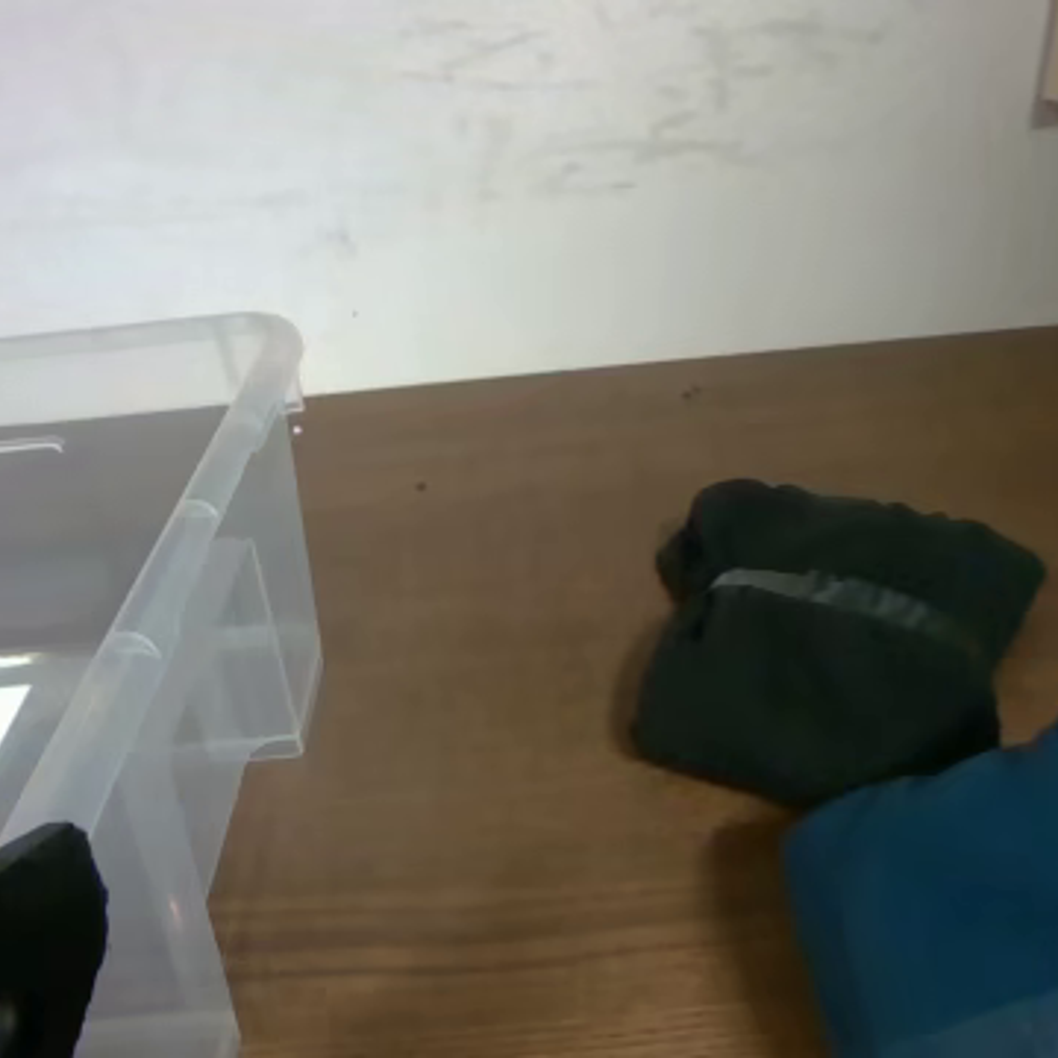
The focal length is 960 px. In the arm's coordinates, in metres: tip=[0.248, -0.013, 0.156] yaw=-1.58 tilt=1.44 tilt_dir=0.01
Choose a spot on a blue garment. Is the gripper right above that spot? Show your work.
Blue garment: at (936, 865)
Where the gripper would land: below the image
Error right in the image ~ 0.080 m
Error up in the image ~ 0.085 m
Image right, in the arm's axes = (cos(yaw), sin(yaw)) = (cos(-1.58), sin(-1.58)) = (-0.009, -1.000)
Image up, in the arm's axes = (-sin(yaw), cos(yaw)) = (1.000, -0.009)
Move = error right * image right + error up * image up = 0.080 * (-0.009, -1.000) + 0.085 * (1.000, -0.009) = (0.084, -0.081) m
Goal = tip + move = (0.248, -0.013) + (0.084, -0.081) = (0.332, -0.094) m
Distance to move = sqrt(0.084**2 + (-0.081)**2) = 0.117 m
Lined up (within 0.02 m)? 0.117 >= 0.02, so no
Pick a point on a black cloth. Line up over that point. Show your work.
Black cloth: at (818, 674)
Where the gripper would land: below the image
Error right in the image ~ 0.075 m
Error up in the image ~ 0.178 m
Image right, in the arm's axes = (cos(yaw), sin(yaw)) = (cos(-1.58), sin(-1.58)) = (-0.009, -1.000)
Image up, in the arm's axes = (-sin(yaw), cos(yaw)) = (1.000, -0.009)
Move = error right * image right + error up * image up = 0.075 * (-0.009, -1.000) + 0.178 * (1.000, -0.009) = (0.177, -0.077) m
Goal = tip + move = (0.248, -0.013) + (0.177, -0.077) = (0.425, -0.090) m
Distance to move = sqrt(0.177**2 + (-0.077)**2) = 0.193 m
Lined up before the move (within 0.02 m)? 0.193 >= 0.02, so no
